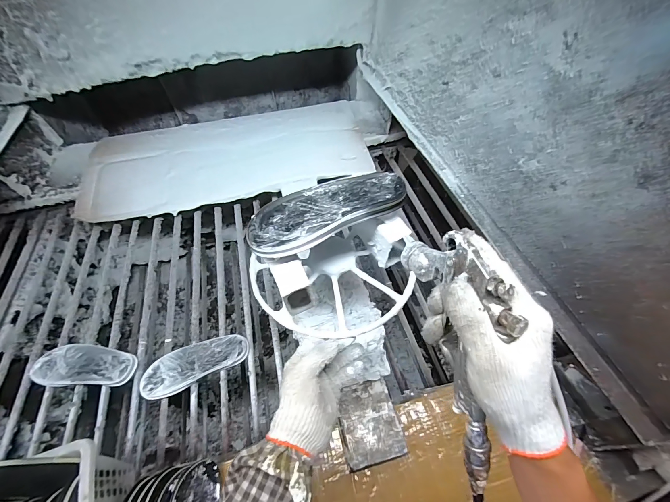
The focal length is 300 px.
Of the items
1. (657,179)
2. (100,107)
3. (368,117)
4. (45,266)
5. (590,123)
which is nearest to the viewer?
(657,179)

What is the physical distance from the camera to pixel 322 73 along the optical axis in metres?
1.600

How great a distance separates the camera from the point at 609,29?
38.9 centimetres

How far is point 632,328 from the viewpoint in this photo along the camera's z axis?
44.0 cm

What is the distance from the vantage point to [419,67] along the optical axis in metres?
0.830

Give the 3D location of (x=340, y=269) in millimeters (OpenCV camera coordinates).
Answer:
(9, 30, 492)

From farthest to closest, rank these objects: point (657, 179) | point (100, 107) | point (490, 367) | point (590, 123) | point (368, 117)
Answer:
1. point (100, 107)
2. point (368, 117)
3. point (590, 123)
4. point (657, 179)
5. point (490, 367)

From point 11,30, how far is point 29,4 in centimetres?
10.8

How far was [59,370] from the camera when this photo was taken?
690 millimetres

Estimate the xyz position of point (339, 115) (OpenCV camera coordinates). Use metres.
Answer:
(0.018, -0.540, 1.188)

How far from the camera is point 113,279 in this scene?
1.032 metres

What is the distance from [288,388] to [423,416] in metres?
0.366

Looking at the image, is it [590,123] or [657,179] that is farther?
[590,123]

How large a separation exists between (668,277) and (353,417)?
51.7 centimetres

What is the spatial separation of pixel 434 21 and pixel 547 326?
78.9 cm

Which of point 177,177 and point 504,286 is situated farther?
point 177,177

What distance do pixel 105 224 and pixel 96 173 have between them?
0.181 meters

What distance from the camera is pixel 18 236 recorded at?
0.995 m

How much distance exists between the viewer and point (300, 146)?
113.0cm

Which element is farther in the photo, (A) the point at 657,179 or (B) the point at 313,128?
(B) the point at 313,128

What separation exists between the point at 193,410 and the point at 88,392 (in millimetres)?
531

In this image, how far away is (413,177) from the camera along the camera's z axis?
1.088 meters

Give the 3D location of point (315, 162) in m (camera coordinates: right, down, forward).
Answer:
(-0.070, -0.323, 1.093)
